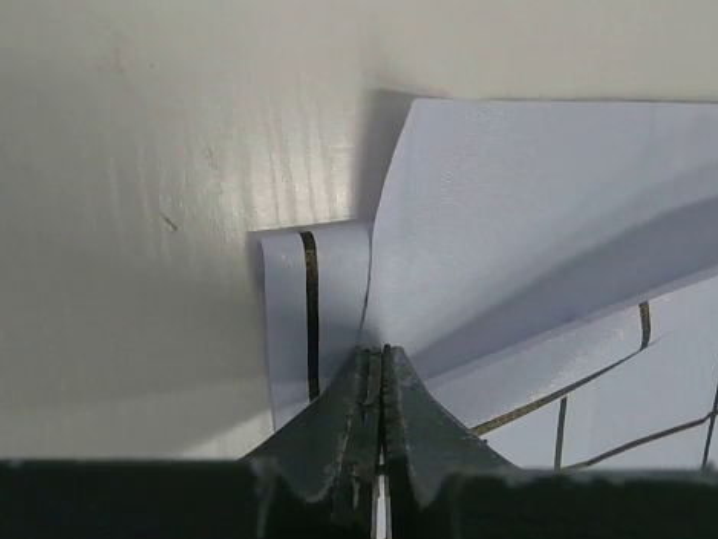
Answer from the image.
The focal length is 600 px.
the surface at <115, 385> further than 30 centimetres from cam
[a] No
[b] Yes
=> a
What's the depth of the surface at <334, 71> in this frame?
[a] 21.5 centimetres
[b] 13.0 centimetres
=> b
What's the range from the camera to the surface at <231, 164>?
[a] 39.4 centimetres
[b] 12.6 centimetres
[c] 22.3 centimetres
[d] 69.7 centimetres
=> b
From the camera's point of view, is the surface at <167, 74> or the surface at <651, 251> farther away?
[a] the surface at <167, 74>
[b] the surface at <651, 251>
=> b
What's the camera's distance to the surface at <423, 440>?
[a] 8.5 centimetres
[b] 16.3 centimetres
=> a
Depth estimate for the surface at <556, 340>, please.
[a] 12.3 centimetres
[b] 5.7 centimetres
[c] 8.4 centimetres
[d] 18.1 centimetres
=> d
